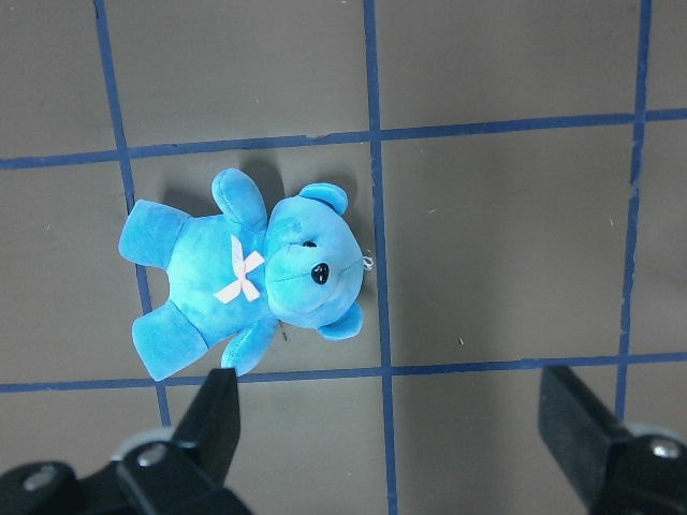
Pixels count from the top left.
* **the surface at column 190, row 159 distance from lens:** 0.468 m.
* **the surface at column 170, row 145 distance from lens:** 0.467 m.
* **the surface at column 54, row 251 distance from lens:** 0.488 m.
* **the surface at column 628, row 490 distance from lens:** 0.097 m.
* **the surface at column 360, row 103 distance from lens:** 0.456 m.
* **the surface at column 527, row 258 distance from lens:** 0.477 m.
